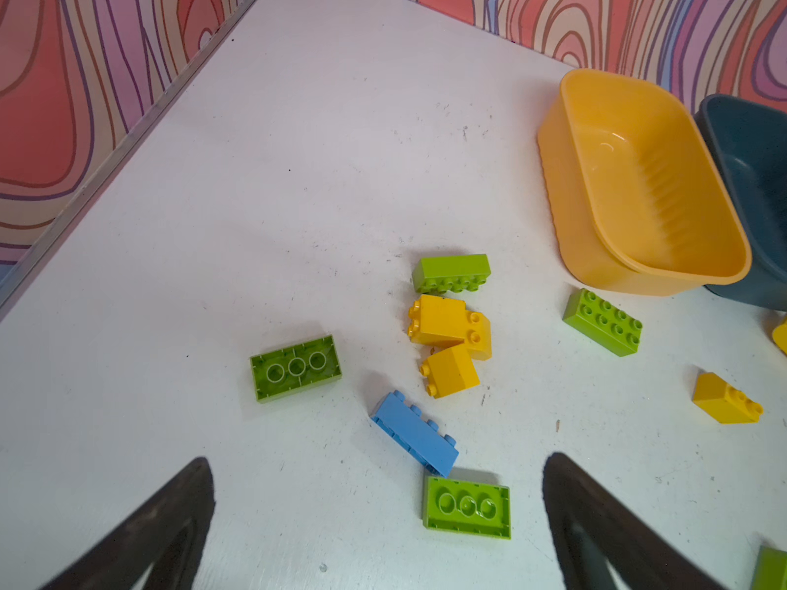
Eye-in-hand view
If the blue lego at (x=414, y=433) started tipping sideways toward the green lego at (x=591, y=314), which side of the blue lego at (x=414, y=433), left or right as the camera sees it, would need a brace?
right
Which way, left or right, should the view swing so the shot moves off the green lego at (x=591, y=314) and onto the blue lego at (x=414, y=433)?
left
